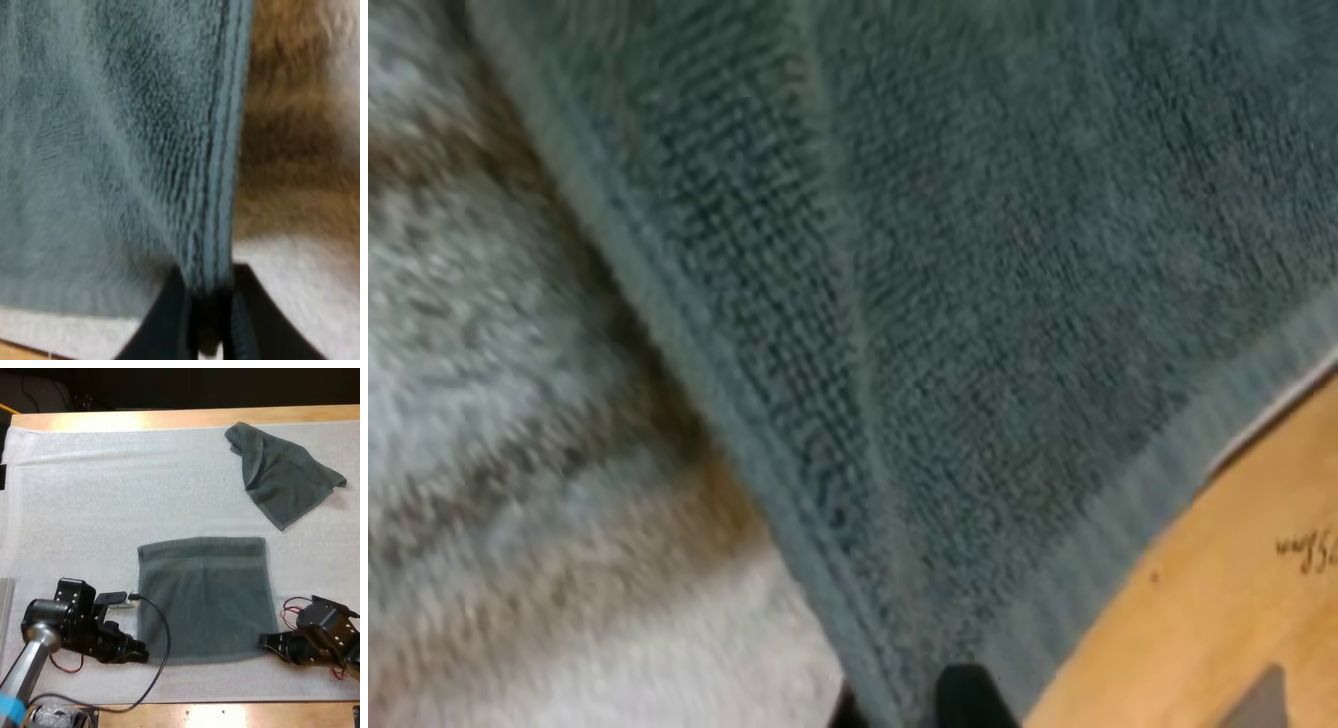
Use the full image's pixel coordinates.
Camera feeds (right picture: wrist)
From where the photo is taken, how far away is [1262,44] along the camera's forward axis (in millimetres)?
176

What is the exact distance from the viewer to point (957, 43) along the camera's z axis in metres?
0.128

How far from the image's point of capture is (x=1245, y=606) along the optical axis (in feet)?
1.019

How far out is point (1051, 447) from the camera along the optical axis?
6.01 inches

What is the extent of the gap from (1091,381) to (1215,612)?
17.1 centimetres

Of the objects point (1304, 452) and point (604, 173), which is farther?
point (1304, 452)

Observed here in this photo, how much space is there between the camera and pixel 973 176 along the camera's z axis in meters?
0.136

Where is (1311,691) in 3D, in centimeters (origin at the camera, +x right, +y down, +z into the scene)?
(17.4, 12.4, 36.9)

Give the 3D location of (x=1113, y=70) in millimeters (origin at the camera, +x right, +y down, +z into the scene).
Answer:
(39, -50, 151)

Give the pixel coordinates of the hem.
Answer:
(824, 562)

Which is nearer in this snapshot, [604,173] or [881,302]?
[604,173]

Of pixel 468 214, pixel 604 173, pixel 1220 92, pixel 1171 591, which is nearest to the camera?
pixel 604 173

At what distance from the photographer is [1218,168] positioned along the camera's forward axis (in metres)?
0.173

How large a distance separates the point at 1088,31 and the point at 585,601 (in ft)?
0.395

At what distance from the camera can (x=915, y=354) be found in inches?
5.23

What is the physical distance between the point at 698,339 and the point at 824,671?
108 millimetres

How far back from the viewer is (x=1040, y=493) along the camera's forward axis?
151 mm

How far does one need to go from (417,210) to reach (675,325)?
0.149 feet
